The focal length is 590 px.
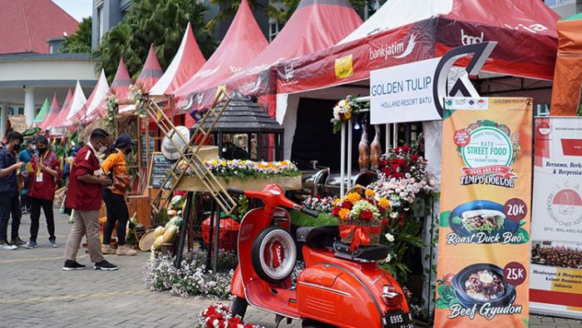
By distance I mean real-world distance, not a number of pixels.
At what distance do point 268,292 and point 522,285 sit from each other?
2.19 meters

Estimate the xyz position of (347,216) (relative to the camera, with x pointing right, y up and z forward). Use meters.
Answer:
(0.44, -0.41, 4.60)

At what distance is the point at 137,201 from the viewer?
11305mm

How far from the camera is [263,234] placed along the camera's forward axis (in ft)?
17.1

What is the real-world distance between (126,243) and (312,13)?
5.74 m

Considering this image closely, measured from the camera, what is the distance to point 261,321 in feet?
19.0

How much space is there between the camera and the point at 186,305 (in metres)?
6.51

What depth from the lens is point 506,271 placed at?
16.0 feet

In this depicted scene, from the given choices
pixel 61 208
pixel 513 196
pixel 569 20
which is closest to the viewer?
pixel 513 196

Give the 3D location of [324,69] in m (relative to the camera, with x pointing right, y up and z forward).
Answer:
(0.49, 1.37, 8.52)

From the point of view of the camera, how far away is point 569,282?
240 inches

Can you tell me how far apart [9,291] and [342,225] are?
15.2ft

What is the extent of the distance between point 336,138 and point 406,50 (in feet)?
17.3

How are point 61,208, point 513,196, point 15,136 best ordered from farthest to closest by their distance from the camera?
point 61,208 > point 15,136 > point 513,196

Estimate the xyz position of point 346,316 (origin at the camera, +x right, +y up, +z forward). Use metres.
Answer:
(0.40, -1.11, 4.27)

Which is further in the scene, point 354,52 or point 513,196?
point 354,52

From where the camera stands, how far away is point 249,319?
5.88 metres

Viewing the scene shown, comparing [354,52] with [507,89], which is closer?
[354,52]

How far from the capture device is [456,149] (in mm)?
5004

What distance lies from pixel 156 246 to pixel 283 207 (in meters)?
3.20

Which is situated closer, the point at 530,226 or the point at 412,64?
the point at 530,226

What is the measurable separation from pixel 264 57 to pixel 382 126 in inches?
141

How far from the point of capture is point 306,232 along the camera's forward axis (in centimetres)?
481
